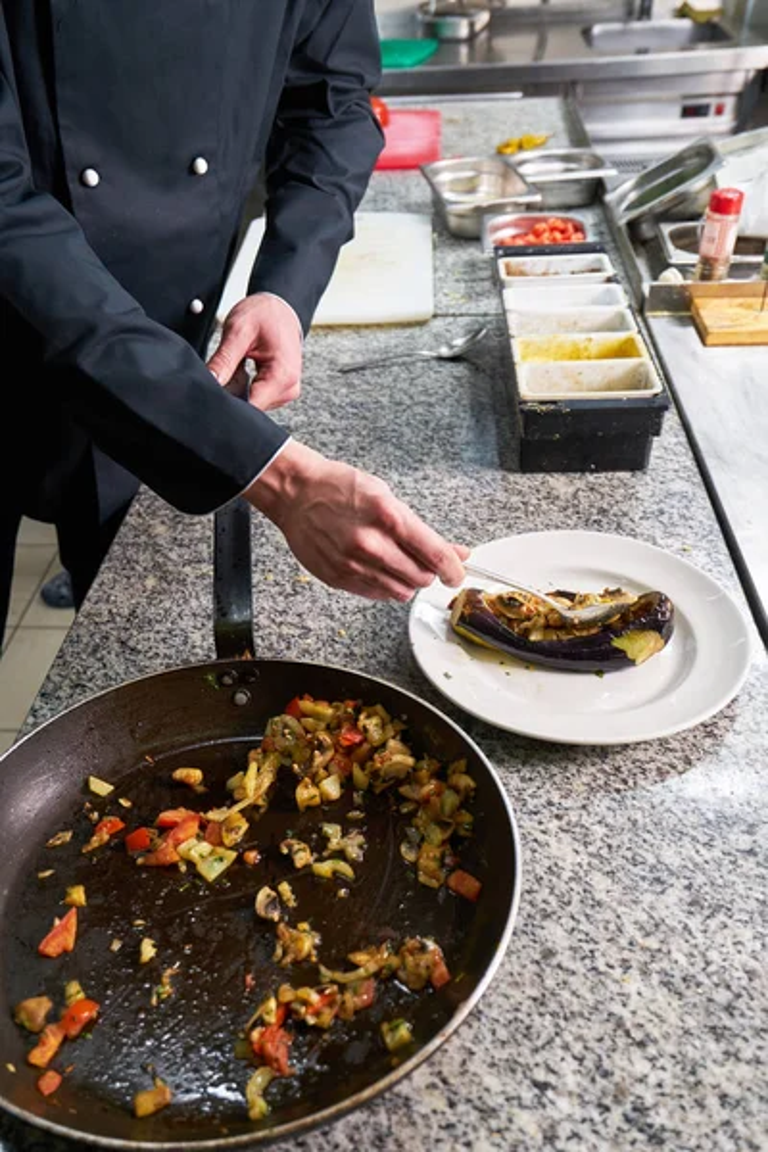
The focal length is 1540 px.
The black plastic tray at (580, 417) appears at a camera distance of 60.8 in.
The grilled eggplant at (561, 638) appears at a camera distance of 50.8 in.
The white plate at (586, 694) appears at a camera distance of 49.8 in.
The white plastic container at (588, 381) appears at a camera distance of 63.5 in.
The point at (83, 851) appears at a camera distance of 45.5 in.
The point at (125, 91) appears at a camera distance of 58.1 in.
